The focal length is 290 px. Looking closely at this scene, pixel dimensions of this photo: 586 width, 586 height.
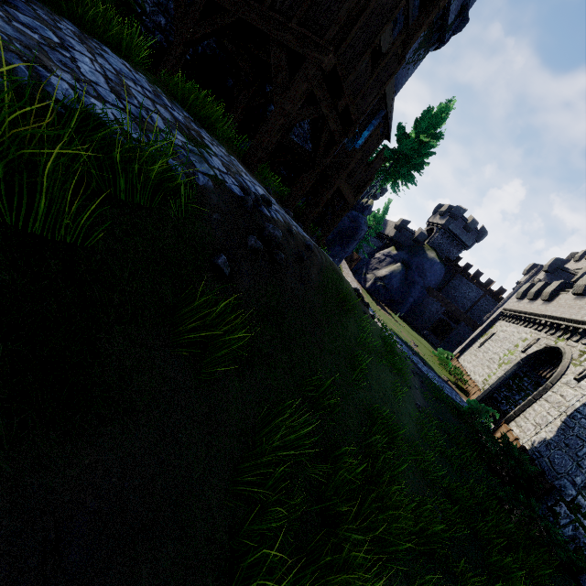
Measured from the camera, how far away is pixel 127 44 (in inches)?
189

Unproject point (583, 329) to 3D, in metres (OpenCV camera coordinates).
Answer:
(17.01, 2.12, 17.14)

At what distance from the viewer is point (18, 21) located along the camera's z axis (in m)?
2.63

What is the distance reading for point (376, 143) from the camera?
1140 cm

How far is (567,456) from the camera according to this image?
1211cm

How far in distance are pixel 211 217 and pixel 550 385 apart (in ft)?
68.0

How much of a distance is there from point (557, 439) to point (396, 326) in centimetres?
1723

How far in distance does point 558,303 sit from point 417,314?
20.5 meters

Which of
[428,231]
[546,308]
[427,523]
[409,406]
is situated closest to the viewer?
[427,523]

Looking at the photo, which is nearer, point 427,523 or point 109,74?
point 109,74

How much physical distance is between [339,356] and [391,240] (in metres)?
44.0

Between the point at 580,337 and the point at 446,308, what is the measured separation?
24.0 m

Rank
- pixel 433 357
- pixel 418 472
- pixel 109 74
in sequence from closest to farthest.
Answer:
pixel 109 74 → pixel 418 472 → pixel 433 357

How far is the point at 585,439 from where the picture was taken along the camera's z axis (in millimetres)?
11992

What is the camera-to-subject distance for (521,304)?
28.1m

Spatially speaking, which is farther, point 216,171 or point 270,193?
point 270,193

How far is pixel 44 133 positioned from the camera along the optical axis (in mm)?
1348

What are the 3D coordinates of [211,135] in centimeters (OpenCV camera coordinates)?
(-150, -291, 541)

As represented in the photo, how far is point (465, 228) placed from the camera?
142 feet

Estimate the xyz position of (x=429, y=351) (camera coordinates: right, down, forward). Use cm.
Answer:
(1467, 623, 3141)

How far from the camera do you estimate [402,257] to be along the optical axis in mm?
42781

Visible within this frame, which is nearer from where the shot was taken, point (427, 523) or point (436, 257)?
point (427, 523)

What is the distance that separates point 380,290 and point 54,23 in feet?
131
